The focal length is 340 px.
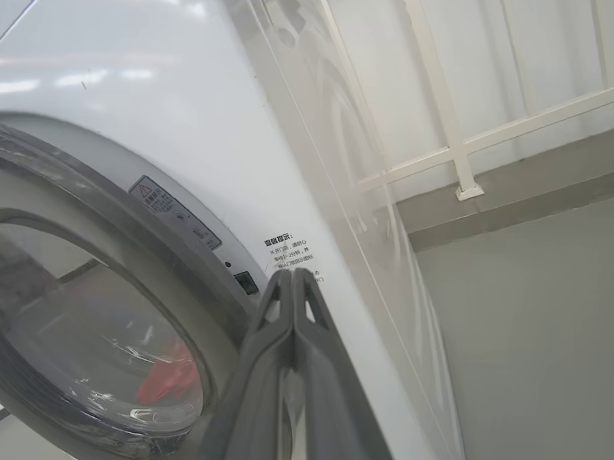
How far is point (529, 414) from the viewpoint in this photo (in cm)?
52.4

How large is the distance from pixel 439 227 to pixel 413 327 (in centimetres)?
59.8

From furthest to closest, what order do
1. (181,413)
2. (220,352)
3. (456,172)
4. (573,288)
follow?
(456,172), (573,288), (181,413), (220,352)

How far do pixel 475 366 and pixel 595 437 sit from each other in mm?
189

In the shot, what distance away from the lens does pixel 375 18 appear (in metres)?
0.829

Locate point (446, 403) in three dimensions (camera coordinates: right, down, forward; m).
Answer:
(0.191, 0.238, 0.472)

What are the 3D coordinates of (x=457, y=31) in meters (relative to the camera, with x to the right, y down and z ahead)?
(0.368, -0.489, 0.823)

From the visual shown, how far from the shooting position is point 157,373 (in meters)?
0.439

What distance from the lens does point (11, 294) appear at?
384 mm

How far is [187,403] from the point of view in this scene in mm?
402

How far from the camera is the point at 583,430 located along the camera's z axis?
1.558 ft

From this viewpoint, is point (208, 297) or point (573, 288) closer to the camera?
point (208, 297)

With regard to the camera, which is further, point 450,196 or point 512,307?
point 450,196

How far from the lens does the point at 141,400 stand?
1.384 ft

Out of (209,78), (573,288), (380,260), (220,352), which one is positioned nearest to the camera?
(209,78)

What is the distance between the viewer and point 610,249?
71.9 cm

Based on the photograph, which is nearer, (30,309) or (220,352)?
(220,352)

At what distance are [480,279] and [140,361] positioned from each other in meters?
0.727

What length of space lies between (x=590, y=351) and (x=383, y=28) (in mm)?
804

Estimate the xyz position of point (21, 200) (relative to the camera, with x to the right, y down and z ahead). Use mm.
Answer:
(-181, -18, 195)

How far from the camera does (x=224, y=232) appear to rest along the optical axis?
0.849 feet

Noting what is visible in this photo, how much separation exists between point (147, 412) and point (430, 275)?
28.09 inches

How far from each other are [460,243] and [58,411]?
3.089ft
